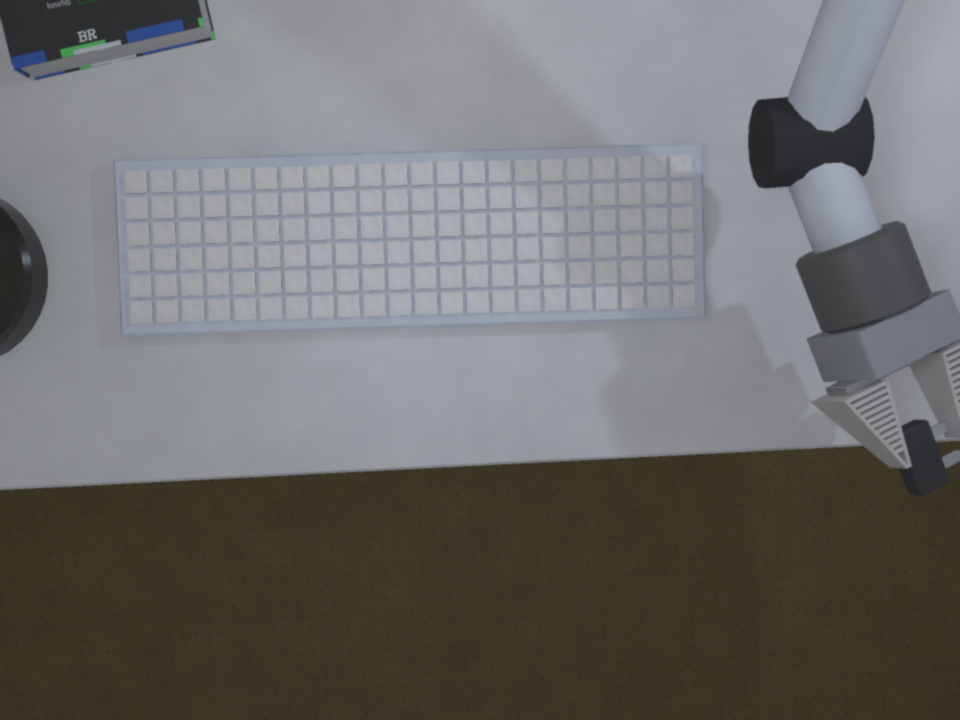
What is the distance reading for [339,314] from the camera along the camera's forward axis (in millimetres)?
718

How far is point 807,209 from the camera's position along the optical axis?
0.627 meters

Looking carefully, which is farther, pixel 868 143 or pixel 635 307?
pixel 635 307

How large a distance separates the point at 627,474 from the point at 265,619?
622 mm

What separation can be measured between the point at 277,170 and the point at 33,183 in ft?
0.608

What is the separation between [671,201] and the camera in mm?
717

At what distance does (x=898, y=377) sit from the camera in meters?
0.741

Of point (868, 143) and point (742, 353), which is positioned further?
point (742, 353)

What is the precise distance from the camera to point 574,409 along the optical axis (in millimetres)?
739

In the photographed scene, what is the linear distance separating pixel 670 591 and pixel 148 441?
1.043 meters

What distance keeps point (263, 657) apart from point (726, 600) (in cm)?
74.7

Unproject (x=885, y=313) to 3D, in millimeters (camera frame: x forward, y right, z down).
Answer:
(605, 252, -29)

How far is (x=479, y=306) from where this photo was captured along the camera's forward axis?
71.9 cm

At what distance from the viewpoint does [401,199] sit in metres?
0.715

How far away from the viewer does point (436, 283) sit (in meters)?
0.718

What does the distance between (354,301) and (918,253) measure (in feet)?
1.398

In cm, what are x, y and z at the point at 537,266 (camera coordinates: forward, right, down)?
(71.8, 4.2, -6.9)

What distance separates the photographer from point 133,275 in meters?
0.715

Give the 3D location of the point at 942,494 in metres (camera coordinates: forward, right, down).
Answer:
(1.562, 0.741, 0.215)

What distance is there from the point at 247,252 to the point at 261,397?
10.9cm
